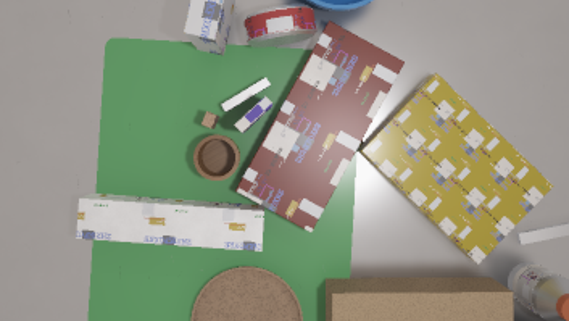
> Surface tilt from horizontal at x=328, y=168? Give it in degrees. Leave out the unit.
0
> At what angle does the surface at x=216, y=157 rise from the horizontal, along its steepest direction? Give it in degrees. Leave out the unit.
0
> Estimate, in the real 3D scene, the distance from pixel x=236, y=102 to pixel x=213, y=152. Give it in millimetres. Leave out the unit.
73
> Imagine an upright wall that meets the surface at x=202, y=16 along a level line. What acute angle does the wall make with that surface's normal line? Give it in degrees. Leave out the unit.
0
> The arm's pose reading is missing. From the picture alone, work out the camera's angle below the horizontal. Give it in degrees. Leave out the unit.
87
